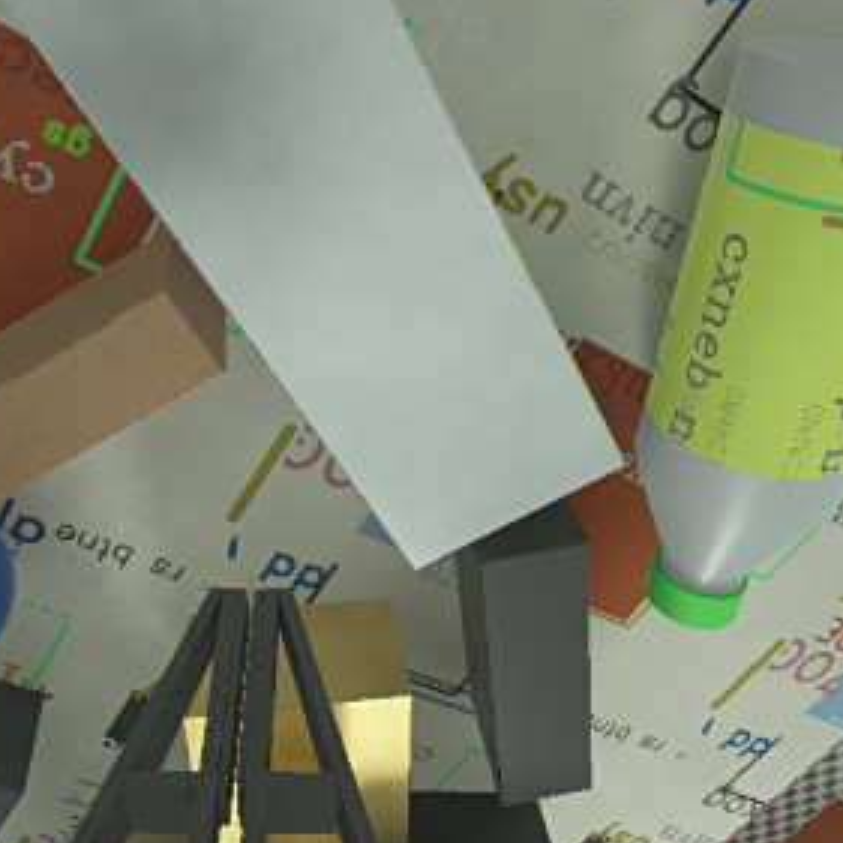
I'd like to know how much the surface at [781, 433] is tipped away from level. Around 19°.
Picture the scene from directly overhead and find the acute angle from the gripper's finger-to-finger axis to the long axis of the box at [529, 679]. Around 81°.
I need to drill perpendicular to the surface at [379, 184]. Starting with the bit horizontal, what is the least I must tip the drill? Around 90°.
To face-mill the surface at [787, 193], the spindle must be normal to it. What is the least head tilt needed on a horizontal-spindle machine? Around 39°.
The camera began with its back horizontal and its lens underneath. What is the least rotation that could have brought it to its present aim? Around 34°.
